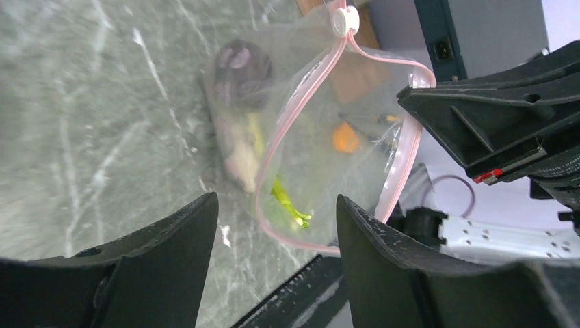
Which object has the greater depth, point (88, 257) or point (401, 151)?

Point (401, 151)

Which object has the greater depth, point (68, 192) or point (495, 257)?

Point (495, 257)

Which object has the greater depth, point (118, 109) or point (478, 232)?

Point (478, 232)

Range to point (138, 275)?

2.8 inches

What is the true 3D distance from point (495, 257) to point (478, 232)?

1.8 inches

